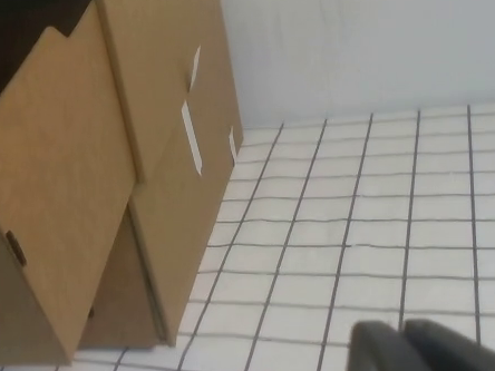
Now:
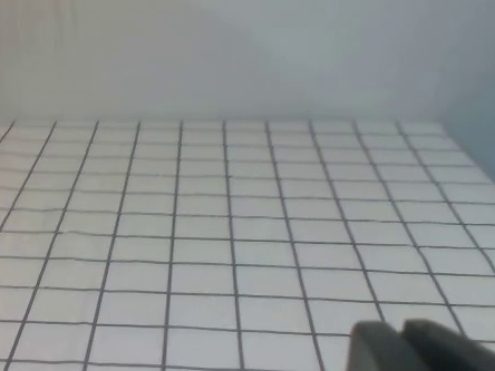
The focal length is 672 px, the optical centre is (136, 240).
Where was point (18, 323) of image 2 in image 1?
[318, 345]
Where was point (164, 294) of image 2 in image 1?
[472, 316]
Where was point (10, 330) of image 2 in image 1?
[312, 352]
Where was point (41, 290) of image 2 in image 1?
[337, 310]
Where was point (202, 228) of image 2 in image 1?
out of view
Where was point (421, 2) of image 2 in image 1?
out of view
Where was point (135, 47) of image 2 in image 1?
[413, 35]
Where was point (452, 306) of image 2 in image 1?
out of view
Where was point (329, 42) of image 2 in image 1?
out of view
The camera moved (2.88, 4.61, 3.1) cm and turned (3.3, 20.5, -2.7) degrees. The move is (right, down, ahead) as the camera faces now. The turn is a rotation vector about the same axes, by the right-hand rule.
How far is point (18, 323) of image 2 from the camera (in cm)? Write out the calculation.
Same point in image 1: (318, 345)
Lens distortion: small
Corrected for the turn = (318, 345) rotated by (-3.3, -20.5, 2.7) degrees = (68, 384)
Disparity in y = 384 − 323 = 61 px
Pixels from centre = 384 − 240 = 144 px
Depth = (focal length × move down − pixels from centre × move ahead) ÷ disparity = (672 × 4.61 − 144 × 3.1) ÷ 61 = (3097.92 − 446.4) ÷ 61 = 2651.52 ÷ 61 = 43.5 cm
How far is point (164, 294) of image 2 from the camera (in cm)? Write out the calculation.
Same point in image 1: (472, 316)
Lens distortion: too large to triangulate
Estimated depth ≈ 46.1 cm
